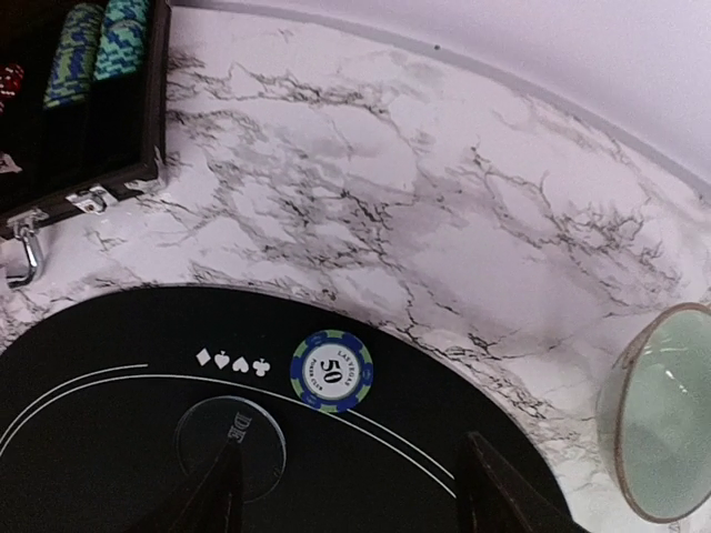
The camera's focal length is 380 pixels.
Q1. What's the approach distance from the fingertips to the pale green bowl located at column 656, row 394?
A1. 5.9 cm.

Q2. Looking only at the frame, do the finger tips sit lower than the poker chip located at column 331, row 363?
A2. Yes.

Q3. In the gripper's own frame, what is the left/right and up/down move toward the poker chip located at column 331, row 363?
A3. 0.8 cm left, 3.4 cm down.

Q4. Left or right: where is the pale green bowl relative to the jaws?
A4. Right.

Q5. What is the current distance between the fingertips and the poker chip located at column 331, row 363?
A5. 8.7 cm.

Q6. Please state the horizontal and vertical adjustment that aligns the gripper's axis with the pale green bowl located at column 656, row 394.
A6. 19.2 cm right, 6.2 cm down.

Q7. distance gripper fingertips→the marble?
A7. 17.0 cm.

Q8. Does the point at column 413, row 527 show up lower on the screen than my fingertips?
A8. Yes.

